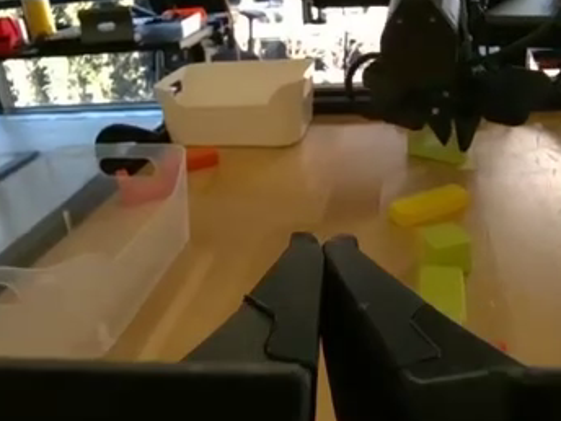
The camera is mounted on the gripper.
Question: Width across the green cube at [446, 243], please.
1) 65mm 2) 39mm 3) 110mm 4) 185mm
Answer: 2

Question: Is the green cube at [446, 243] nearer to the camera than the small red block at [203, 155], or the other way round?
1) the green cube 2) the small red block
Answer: 1

